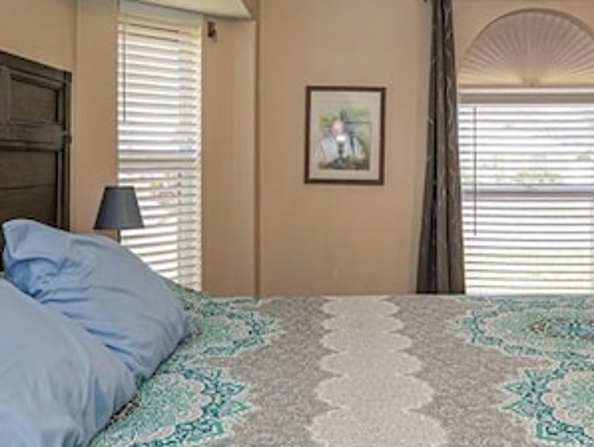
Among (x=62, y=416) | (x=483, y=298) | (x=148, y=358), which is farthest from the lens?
(x=483, y=298)

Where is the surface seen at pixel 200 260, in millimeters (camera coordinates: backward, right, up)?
(-3648, -535, -203)

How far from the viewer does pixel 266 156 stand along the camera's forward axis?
3878 millimetres

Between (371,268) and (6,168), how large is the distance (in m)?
2.24

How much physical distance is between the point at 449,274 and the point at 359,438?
2443 mm

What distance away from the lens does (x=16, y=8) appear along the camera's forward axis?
2.45m

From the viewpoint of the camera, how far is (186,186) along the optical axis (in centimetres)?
355

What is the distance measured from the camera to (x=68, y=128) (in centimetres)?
265

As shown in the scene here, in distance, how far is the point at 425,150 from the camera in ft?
12.3

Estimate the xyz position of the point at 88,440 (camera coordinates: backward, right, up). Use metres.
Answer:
(-1.23, -0.38, -0.40)

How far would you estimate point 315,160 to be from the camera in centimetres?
385

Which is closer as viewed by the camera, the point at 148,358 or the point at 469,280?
the point at 148,358

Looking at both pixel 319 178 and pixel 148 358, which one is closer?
pixel 148 358

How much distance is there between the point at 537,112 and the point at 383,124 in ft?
3.09

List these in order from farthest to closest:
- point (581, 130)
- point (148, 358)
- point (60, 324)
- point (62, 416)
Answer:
point (581, 130)
point (148, 358)
point (60, 324)
point (62, 416)

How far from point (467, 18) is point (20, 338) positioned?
10.7 feet

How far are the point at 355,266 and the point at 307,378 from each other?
2259 millimetres

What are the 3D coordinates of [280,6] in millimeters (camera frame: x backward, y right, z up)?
(-3810, -97, 1290)

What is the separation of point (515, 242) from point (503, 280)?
0.24 m

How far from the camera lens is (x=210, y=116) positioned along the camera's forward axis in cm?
360

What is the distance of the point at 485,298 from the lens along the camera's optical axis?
2.62m

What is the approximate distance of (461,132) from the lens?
12.7 feet

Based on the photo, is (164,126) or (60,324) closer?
(60,324)
